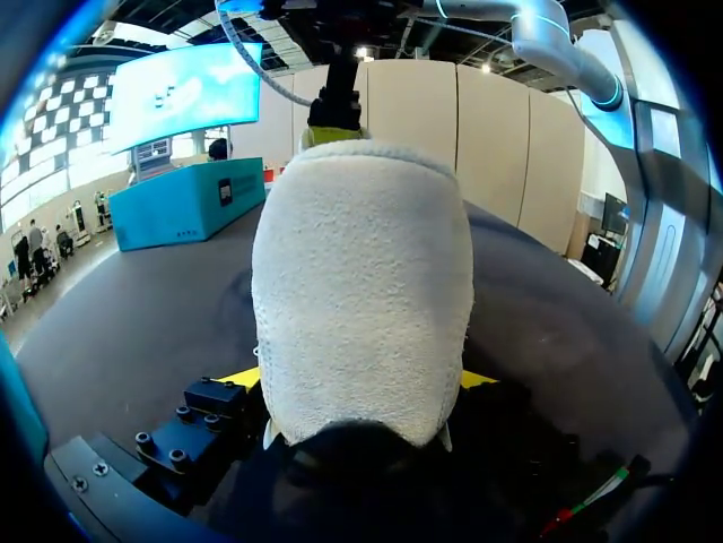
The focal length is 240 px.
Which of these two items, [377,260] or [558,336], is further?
[558,336]

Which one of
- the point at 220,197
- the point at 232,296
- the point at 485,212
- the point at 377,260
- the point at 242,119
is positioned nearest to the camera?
the point at 377,260

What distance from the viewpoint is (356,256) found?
0.171 feet

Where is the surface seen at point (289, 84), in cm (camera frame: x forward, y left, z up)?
(178.8, 71.8, 198.0)

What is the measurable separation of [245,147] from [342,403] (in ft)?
9.29

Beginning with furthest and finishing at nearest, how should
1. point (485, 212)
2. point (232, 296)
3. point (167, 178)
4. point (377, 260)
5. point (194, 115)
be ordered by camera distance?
point (194, 115) → point (485, 212) → point (167, 178) → point (232, 296) → point (377, 260)

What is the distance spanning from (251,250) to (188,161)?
131.08 inches

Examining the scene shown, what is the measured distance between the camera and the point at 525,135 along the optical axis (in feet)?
5.30

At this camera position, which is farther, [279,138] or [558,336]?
[279,138]

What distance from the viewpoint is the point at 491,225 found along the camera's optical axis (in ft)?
1.48

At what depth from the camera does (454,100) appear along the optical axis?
1.62 metres

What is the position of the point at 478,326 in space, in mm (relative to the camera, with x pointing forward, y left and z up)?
(177, -98, -41)

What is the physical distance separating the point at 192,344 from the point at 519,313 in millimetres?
288

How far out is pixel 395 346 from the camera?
0.177 ft

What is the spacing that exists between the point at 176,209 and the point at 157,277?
15.6 centimetres

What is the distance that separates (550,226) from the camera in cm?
201.8

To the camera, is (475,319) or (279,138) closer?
(475,319)

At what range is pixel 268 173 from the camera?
170.8cm

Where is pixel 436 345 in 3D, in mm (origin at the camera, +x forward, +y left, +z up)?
(56, -19, -17)

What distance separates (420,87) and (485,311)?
2.29 metres

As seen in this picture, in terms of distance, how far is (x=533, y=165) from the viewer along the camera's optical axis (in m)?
1.75

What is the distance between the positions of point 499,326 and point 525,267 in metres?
0.16

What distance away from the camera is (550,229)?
2.03 meters
